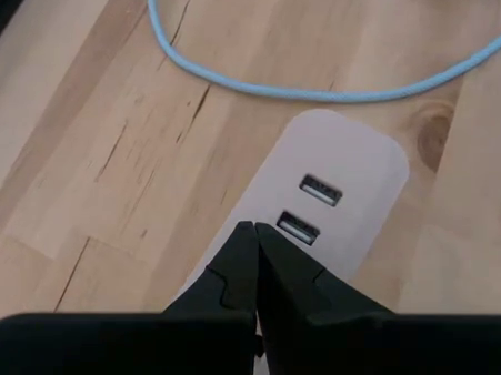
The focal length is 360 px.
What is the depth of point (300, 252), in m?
0.084
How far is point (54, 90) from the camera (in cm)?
17.2
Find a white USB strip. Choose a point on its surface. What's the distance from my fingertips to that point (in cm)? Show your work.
Where the fingertips would meet: pixel (258, 240), depth ≈ 11.0 cm
White USB strip: pixel (339, 181), depth ≈ 13.8 cm
Forward = object depth − fingertip depth = 13.8 − 11.0 = 2.8 cm
Right of the fingertips ≈ 3.4 cm
Down from the fingertips ≈ -1.8 cm
Total distance = √(forward² + right² + down²) = √(2.8² + 3.4² + (-1.8)²) = 4.8 cm
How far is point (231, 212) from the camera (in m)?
0.141
